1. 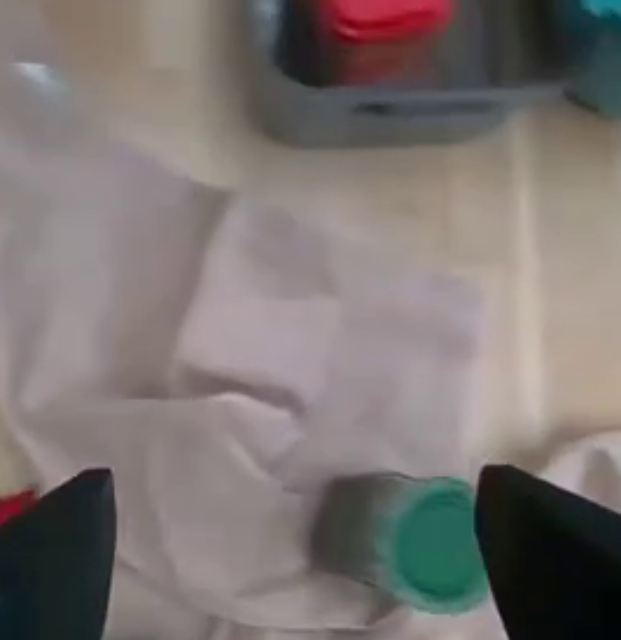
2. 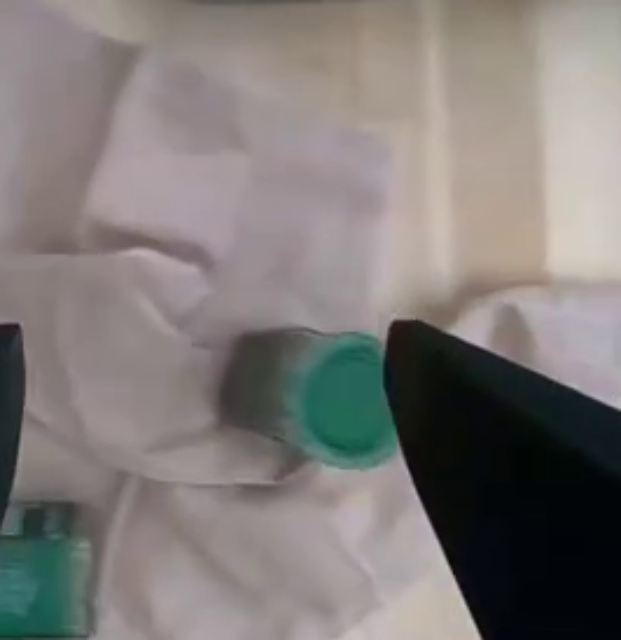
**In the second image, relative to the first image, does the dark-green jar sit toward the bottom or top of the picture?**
top

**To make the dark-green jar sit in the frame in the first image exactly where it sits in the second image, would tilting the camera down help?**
yes

